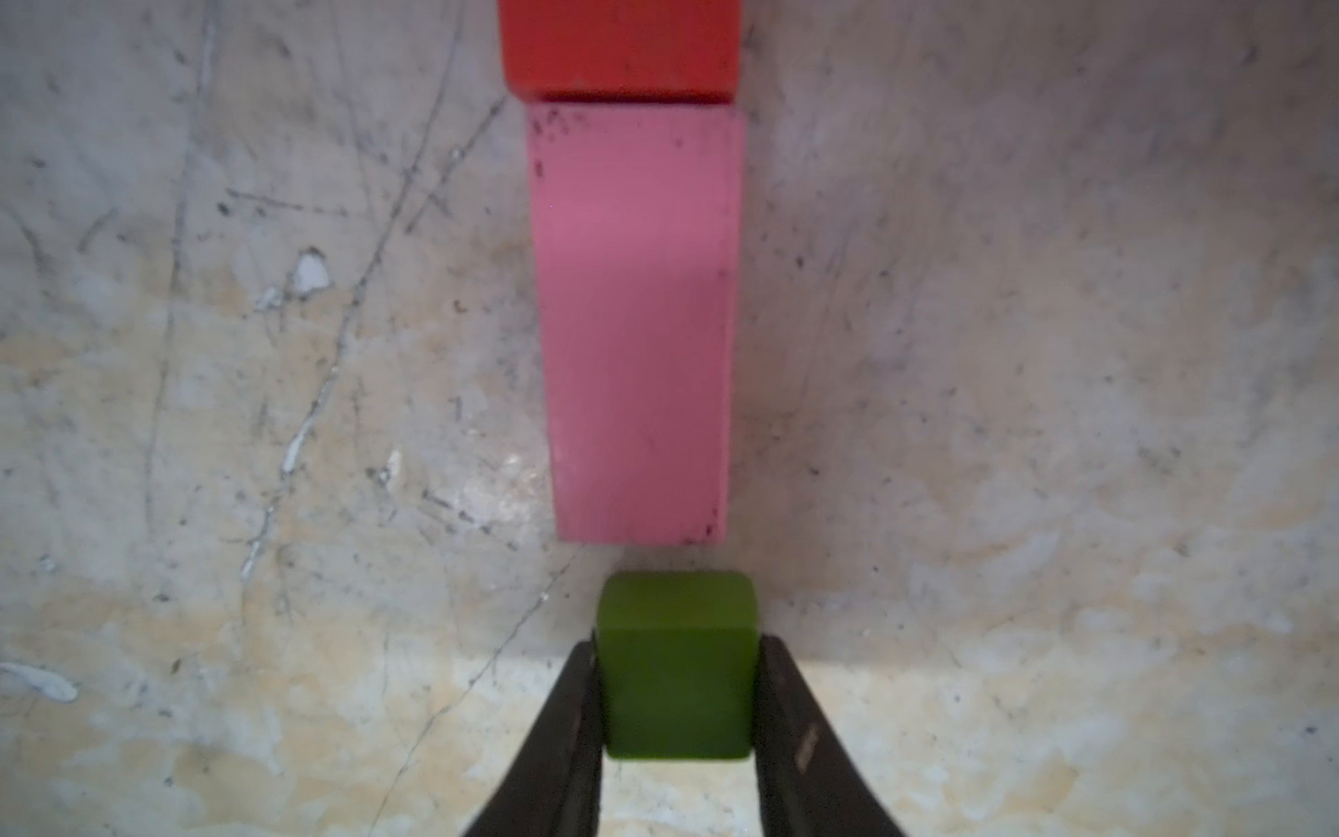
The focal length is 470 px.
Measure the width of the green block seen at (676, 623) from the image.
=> 2.9 centimetres
